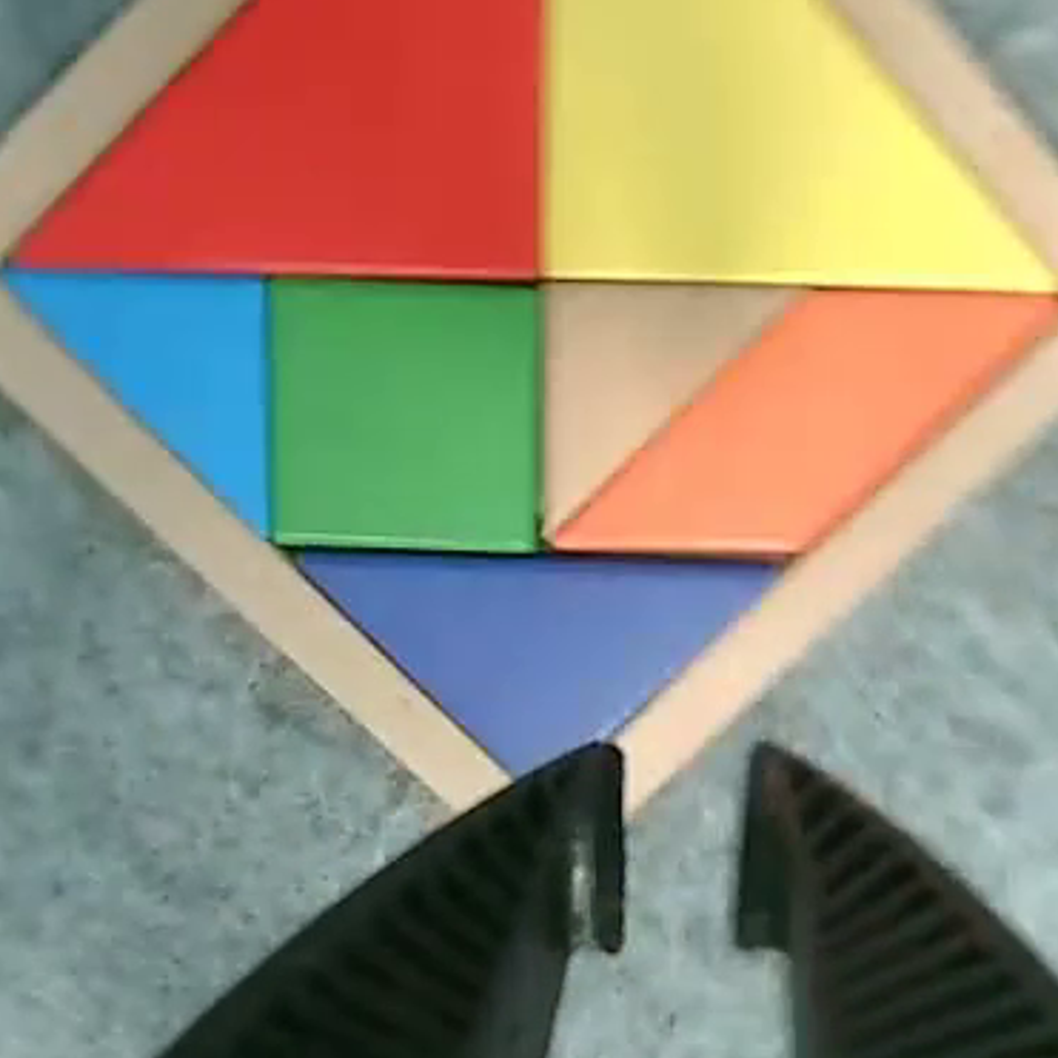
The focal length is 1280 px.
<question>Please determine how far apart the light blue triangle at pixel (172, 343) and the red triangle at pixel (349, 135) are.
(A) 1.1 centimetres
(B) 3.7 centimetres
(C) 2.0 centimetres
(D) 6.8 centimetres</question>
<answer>B</answer>
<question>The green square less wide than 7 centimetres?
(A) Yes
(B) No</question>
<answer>A</answer>
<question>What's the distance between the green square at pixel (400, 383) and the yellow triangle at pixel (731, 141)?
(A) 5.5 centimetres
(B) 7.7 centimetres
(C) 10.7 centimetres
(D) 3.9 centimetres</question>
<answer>A</answer>
